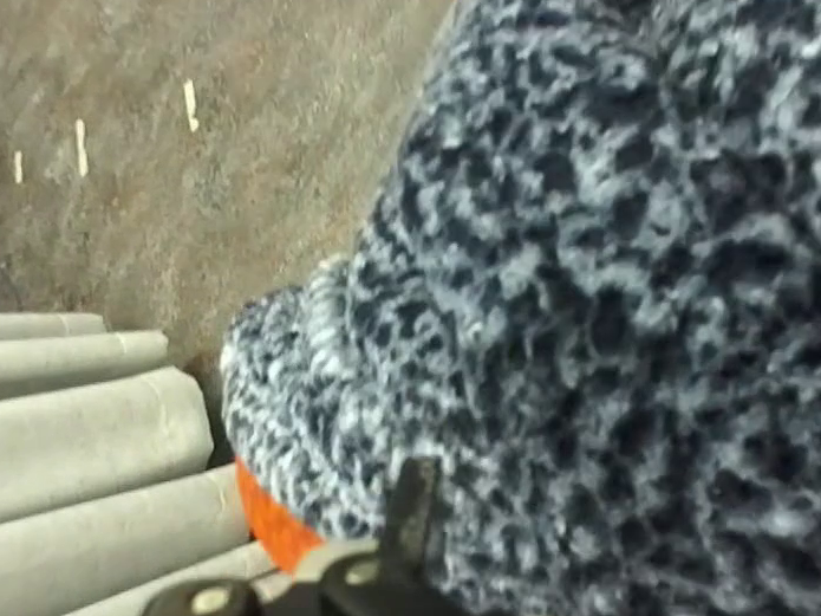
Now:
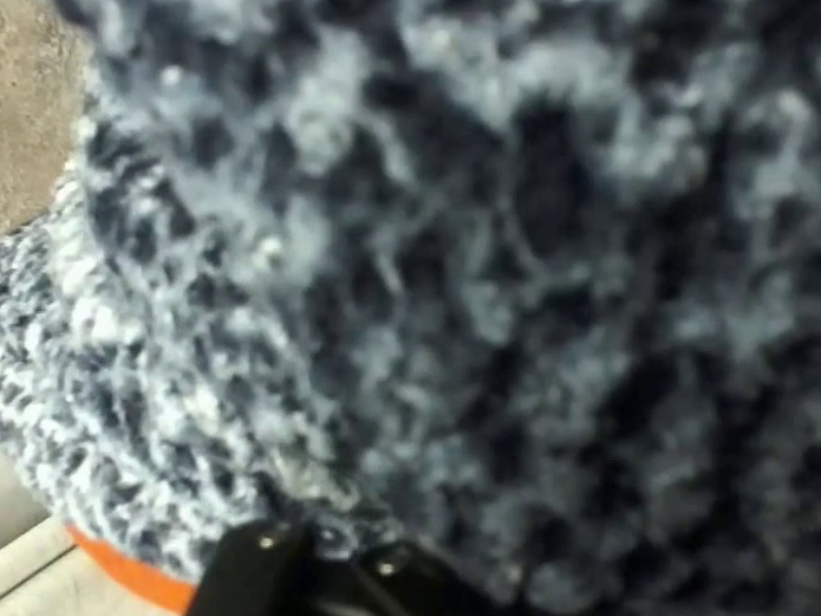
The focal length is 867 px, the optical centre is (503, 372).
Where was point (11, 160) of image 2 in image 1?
[232, 261]
